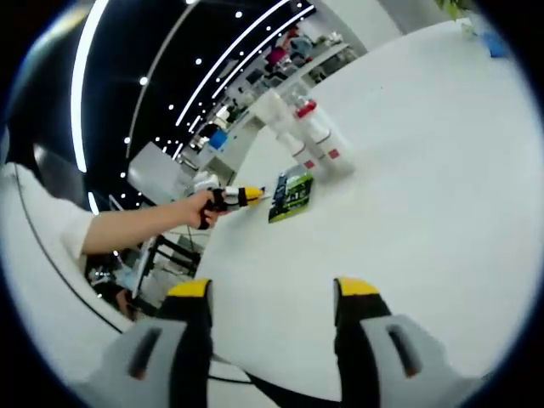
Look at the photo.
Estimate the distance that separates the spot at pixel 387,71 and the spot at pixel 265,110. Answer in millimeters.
463 millimeters

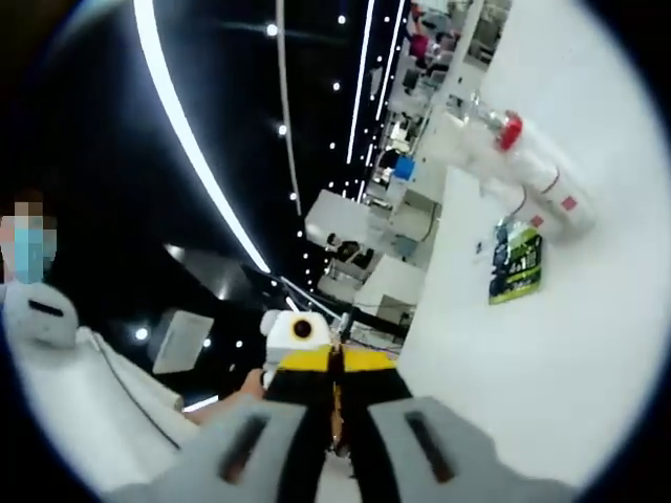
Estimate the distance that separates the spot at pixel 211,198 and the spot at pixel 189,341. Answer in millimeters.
1880 millimeters

